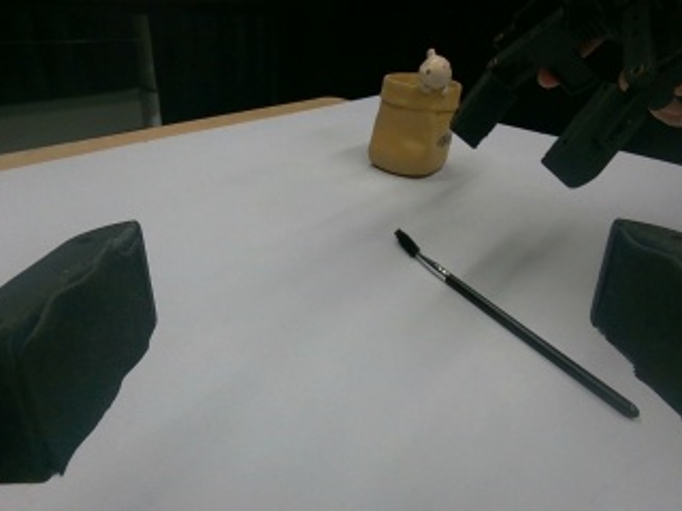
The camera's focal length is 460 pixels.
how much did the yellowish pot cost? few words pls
Can't tell from the photo.

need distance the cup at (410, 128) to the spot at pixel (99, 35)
around 63.0 in

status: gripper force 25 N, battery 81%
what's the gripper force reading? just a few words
25 N

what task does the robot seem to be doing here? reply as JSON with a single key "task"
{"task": "picking up the thin black brush, possibly to put it in the holder"}

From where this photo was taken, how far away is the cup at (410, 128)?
around 16.0 in

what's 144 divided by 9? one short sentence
144 divided by 9 is 16.

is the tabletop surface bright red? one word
No

